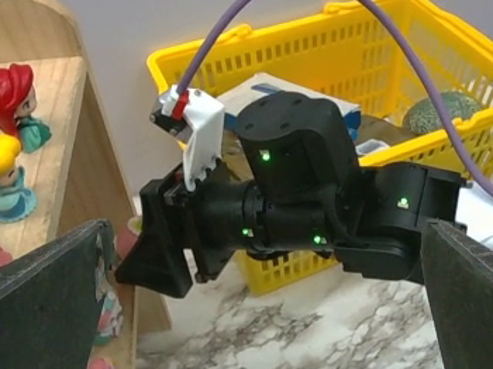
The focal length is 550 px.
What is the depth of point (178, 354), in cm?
70.8
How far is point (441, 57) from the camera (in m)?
0.86
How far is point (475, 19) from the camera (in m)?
1.03
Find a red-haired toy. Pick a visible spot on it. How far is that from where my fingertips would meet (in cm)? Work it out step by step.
Where the fingertips would meet: pixel (264, 234), depth ≈ 14.9 cm
Red-haired toy: pixel (7, 97), depth ≈ 32.8 cm
Ahead = object depth - fingertip depth = 32.8 - 14.9 = 17.9 cm
Right of the fingertips ≈ -16.1 cm
Down from the fingertips ≈ -5.9 cm
Straight-line distance = sqrt(ahead^2 + right^2 + down^2) = sqrt(17.9^2 + (-16.1)^2 + (-5.9)^2) = 24.8 cm
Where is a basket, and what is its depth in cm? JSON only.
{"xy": [338, 52], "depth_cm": 90.0}
